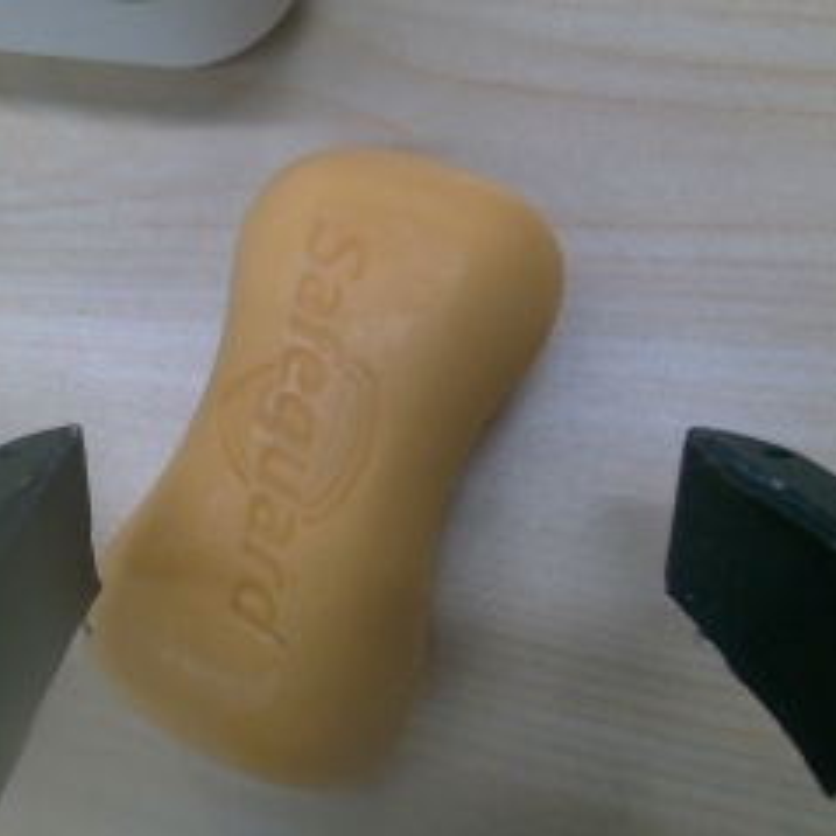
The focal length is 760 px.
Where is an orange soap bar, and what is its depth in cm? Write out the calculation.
Pixel: (393, 302)
Edge pixels: (212, 754), (430, 163)
Size in the image = sqrt((430 - 212)^2 + (754 - 163)^2) = 630 px
True size: about 8.9 cm
Depth = focal length * true size / size in the image = 760 * 8.9 / 630 = 10.7 cm
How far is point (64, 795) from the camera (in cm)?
13.2
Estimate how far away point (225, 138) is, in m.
0.148
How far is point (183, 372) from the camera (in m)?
0.141
